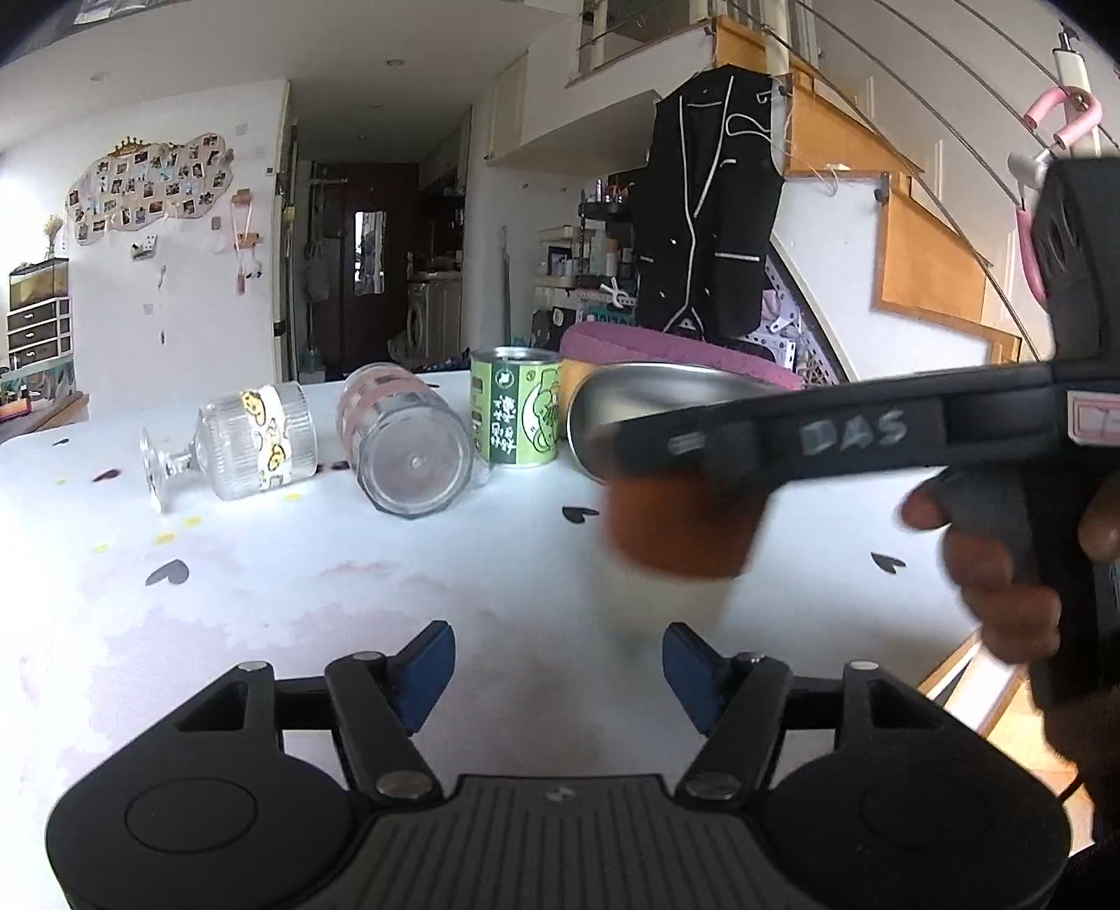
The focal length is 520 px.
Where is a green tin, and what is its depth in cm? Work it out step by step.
Position in the image: (515, 383)
Edge pixels: (471, 405), (558, 407)
Size in the image = sqrt((558 - 471)**2 + (407 - 405)**2) = 87 px
Physical size ~ 6.5 cm
Depth = focal length * physical size / size in the image = 520 * 6.5 / 87 = 38.9 cm
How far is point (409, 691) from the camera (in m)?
0.104
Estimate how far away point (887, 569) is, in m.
0.283
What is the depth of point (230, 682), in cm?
8.1
